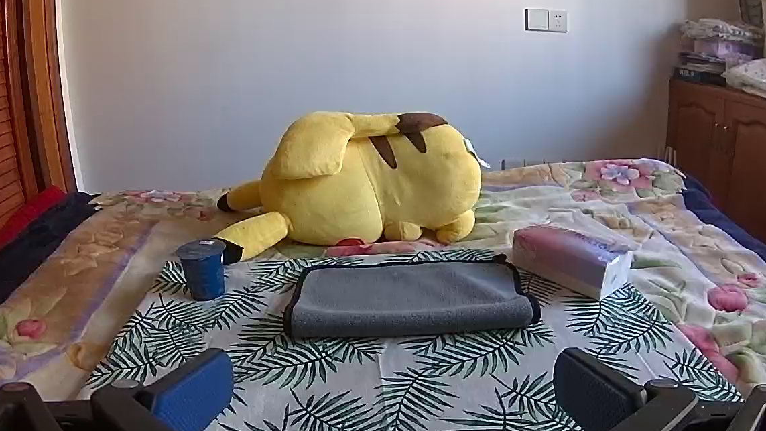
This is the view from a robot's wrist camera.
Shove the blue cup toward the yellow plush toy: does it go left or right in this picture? right
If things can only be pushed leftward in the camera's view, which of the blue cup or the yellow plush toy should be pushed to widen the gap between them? the blue cup
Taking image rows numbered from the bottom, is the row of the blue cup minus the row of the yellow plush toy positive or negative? negative
